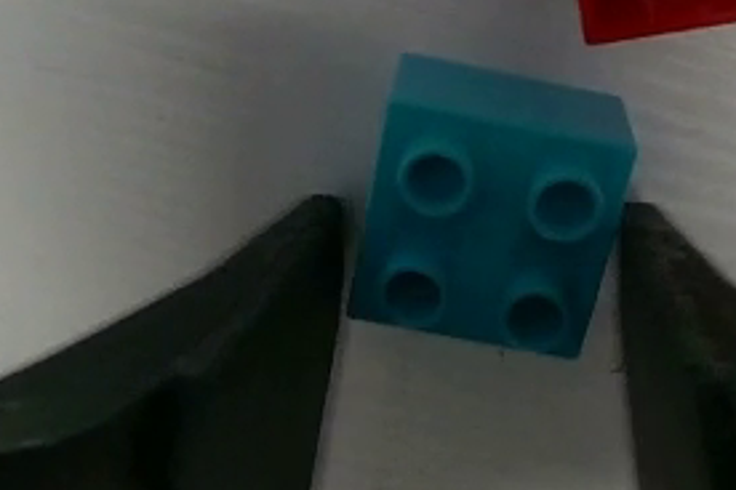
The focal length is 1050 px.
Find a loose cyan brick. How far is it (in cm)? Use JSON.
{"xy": [492, 190], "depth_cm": 13.0}
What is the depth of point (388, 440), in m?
0.17
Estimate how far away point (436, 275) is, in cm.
13.0
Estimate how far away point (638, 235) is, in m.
0.13
